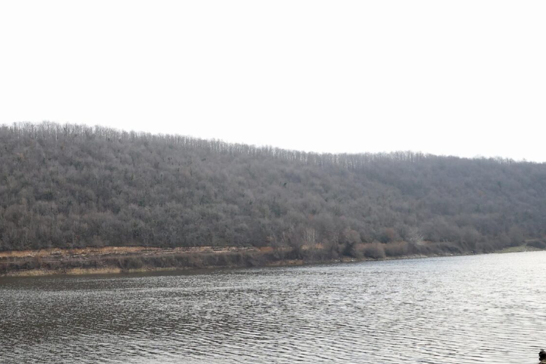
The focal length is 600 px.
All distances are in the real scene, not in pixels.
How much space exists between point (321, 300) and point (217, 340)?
1913 cm

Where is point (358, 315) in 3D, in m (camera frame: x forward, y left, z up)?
(38.64, -4.86, -8.29)

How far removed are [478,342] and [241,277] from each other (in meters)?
51.2

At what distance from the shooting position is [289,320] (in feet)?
119

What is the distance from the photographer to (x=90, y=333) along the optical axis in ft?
103

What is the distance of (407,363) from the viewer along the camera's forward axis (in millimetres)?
24571

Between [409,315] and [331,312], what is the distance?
14.9ft

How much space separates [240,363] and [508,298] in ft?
97.2

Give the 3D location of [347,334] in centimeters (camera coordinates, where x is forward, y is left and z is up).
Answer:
(3139, -342, -772)

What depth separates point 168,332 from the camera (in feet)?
105

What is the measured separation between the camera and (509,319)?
36.4 metres

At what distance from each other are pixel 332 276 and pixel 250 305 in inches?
1364

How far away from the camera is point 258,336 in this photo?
3083 centimetres

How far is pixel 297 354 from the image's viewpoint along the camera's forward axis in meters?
26.1

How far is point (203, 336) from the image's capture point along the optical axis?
31.0 meters

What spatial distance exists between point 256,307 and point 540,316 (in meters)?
16.8

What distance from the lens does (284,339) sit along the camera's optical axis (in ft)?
97.2

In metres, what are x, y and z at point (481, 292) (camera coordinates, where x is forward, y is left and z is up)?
(53.40, -16.11, -9.13)
